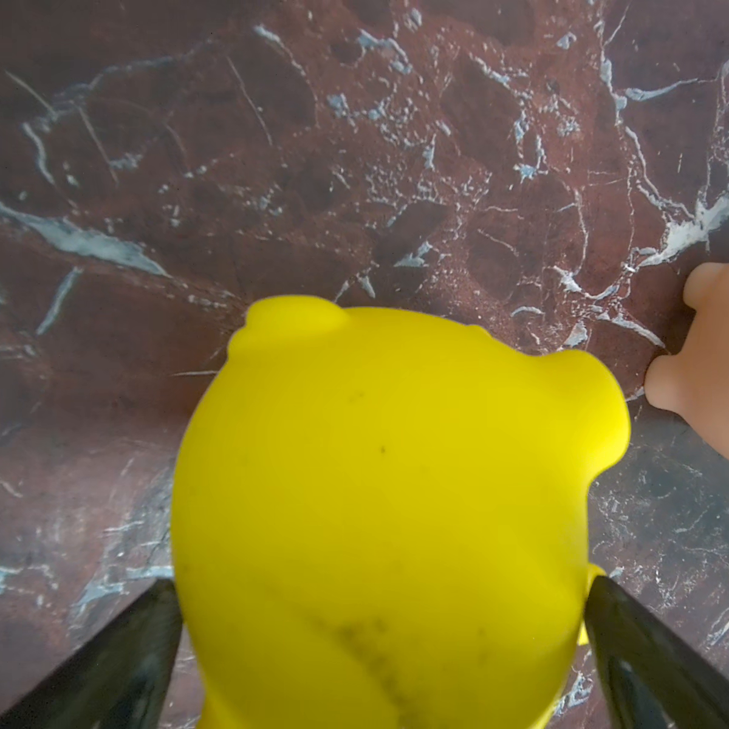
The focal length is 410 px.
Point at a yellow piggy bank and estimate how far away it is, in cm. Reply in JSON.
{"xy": [378, 505], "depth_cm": 7.1}
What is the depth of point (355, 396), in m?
0.080
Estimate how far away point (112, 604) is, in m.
0.143
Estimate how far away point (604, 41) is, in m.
0.172
